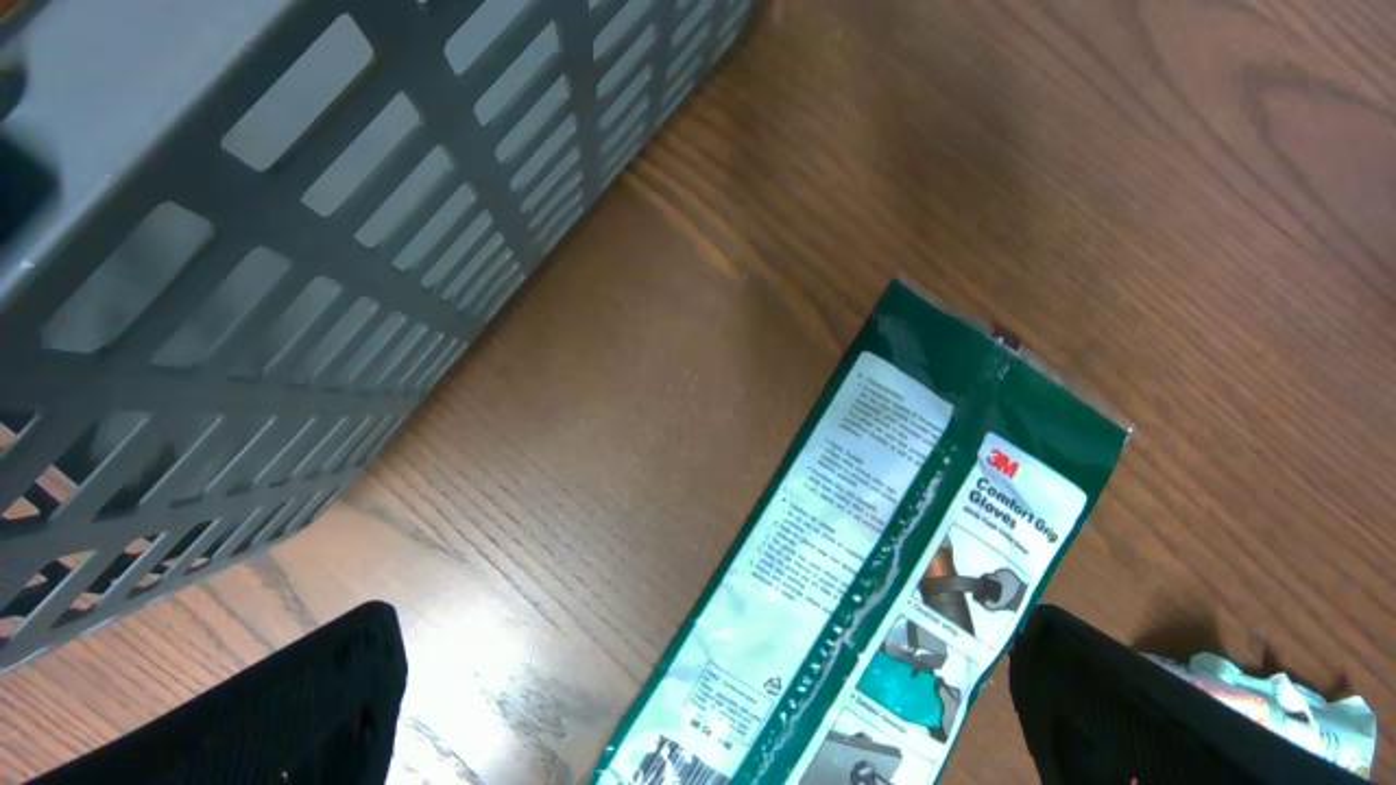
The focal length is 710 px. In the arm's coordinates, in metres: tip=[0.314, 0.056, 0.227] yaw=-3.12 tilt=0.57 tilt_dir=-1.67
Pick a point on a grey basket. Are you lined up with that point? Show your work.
Grey basket: pixel (254, 286)
Going straight down, the gripper lands at: (659, 523)
Offset right in the picture ≈ -0.077 m
Offset up in the picture ≈ 0.055 m
Picture right, in the arm's axes = (cos(yaw), sin(yaw)) = (cos(-3.12), sin(-3.12)) = (-1.000, -0.022)
Picture up, in the arm's axes = (-sin(yaw), cos(yaw)) = (0.022, -1.000)
Move = offset right × picture right + offset up × picture up = -0.077 × (-1.000, -0.022) + 0.055 × (0.022, -1.000) = (0.078, -0.053) m
Target = tip + move = (0.314, 0.056) + (0.078, -0.053) = (0.392, 0.003) m
Length of the move = √(0.078² + (-0.053)²) = 0.094 m
Lined up (within 0.02 m)? 0.094 ≥ 0.02, so no
